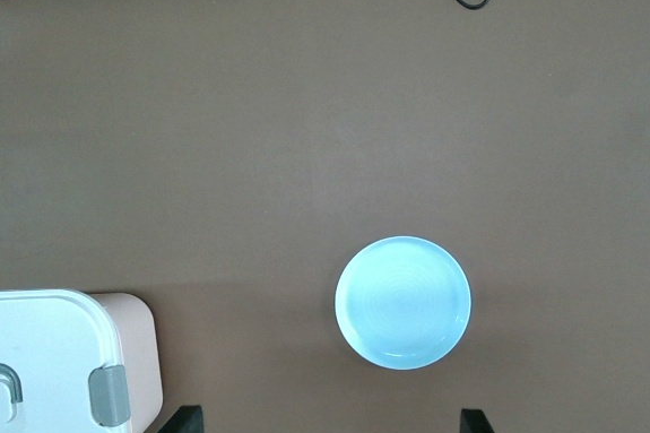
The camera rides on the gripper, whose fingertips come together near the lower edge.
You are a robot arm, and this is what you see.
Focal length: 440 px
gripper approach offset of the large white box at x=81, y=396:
29.8 centimeters.
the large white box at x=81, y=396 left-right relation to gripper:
Left.
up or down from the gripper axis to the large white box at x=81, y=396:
Down.
